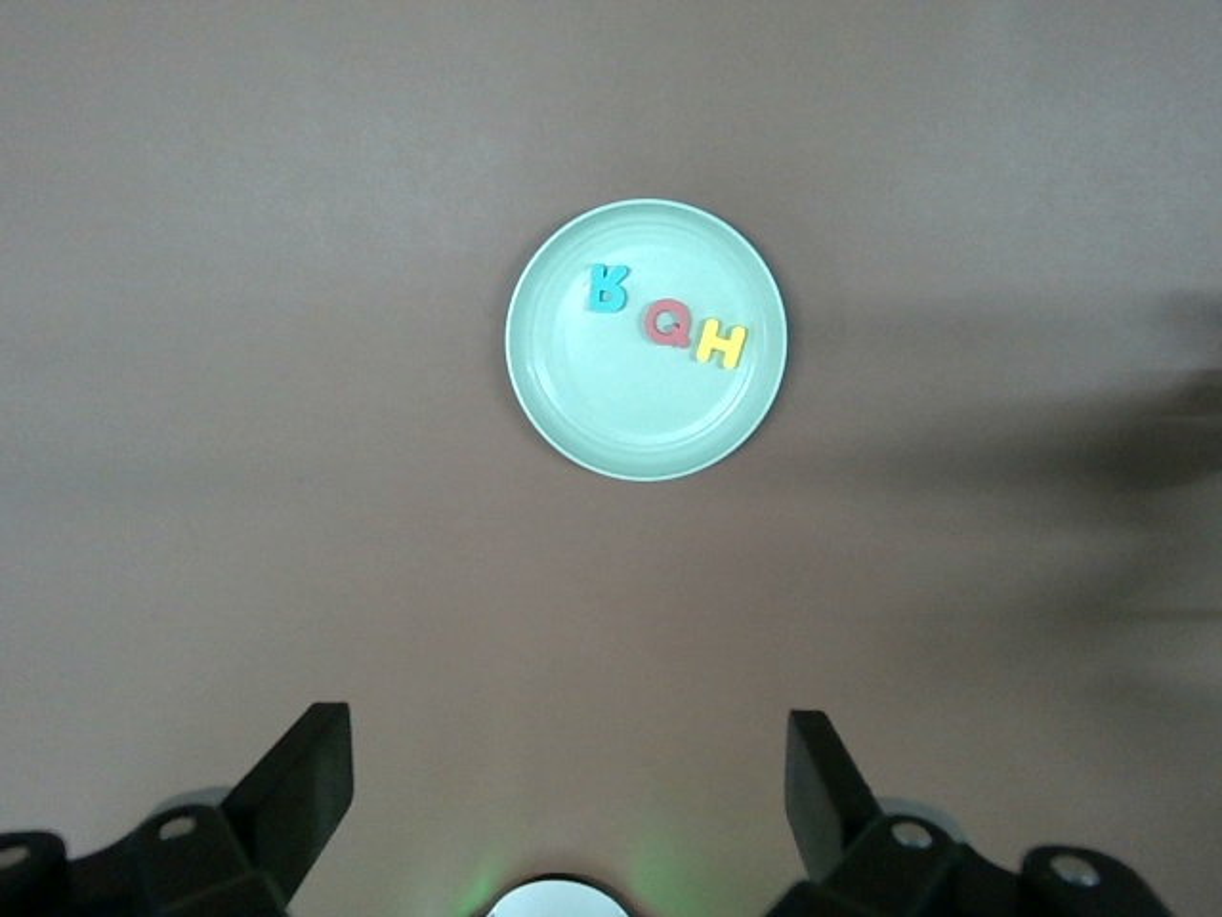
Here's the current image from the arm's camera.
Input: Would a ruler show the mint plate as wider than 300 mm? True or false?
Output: False
